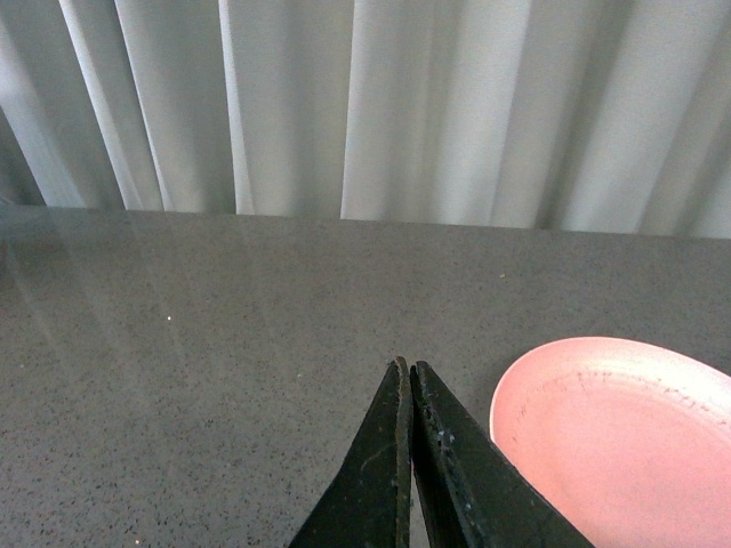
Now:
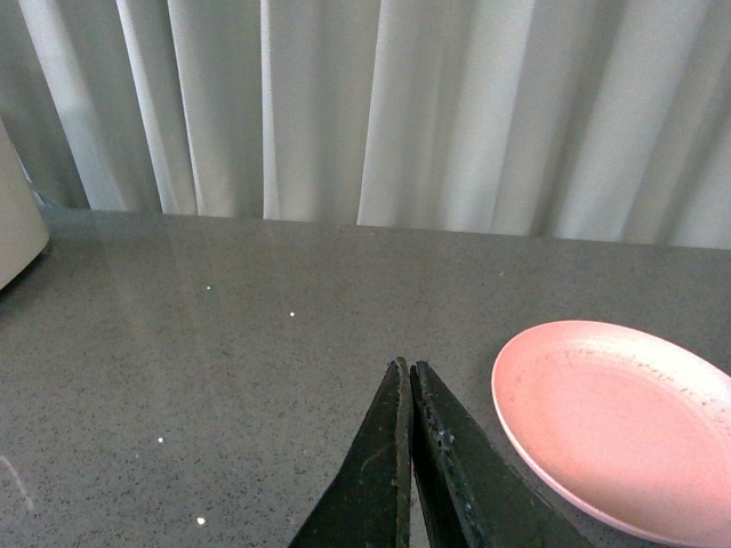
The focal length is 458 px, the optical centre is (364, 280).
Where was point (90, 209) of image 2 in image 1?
[45, 205]
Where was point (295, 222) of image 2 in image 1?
[272, 216]
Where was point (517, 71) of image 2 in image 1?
[520, 39]
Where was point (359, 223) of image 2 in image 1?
[342, 215]
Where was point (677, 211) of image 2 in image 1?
[702, 198]
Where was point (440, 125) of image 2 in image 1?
[431, 104]
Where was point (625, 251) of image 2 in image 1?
[642, 245]
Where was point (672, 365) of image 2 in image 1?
[706, 391]
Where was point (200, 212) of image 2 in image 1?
[166, 207]
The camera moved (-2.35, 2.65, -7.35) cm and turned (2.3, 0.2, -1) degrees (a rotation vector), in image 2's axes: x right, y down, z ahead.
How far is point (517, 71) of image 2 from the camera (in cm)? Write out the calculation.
Same point in image 1: (520, 39)
Lens distortion: small
With the camera's turn undone = (520, 39) rotated by (-2.3, -0.2, 1) degrees = (519, 65)
Shift in y = 65 - 71 = -6 px, too small to triangulate
Depth ≈ 56.9 cm
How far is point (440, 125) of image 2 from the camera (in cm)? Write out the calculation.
Same point in image 1: (431, 104)
Lens distortion: small
With the camera's turn undone = (431, 104) rotated by (-2.3, -0.2, 1) degrees = (431, 126)
Shift in x = 431 - 440 = -9 px, too small to triangulate
Depth ≈ 64.4 cm
